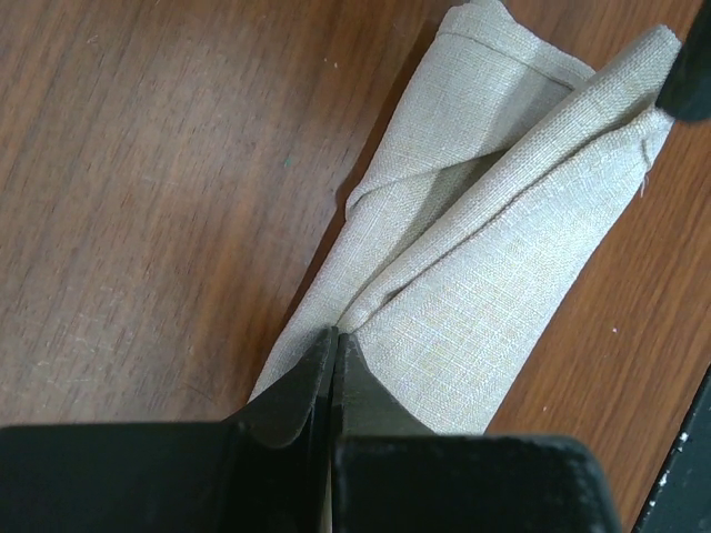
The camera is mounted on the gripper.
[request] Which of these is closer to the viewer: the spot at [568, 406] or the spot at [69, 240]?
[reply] spot at [69, 240]
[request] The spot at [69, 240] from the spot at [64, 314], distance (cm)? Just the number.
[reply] 2
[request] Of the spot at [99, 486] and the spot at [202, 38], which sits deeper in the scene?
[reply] spot at [202, 38]
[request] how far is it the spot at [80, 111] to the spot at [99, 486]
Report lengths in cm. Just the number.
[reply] 13
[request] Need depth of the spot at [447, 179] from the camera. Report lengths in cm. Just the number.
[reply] 14
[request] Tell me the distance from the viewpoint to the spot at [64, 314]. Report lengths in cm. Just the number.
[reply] 13
